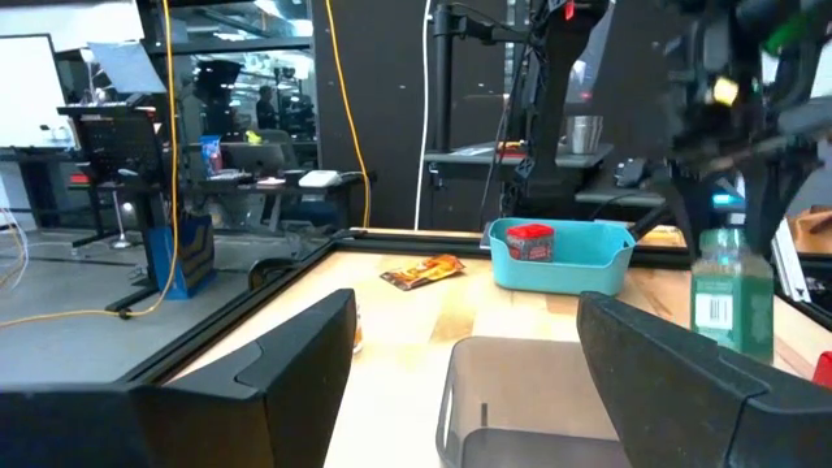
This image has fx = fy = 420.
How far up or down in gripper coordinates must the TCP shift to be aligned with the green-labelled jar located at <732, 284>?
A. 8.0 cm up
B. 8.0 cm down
B. 8.0 cm down
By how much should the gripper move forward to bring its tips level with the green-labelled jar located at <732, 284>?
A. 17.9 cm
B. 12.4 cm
A. 17.9 cm
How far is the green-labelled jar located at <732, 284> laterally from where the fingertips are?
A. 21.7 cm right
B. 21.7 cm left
A. 21.7 cm right
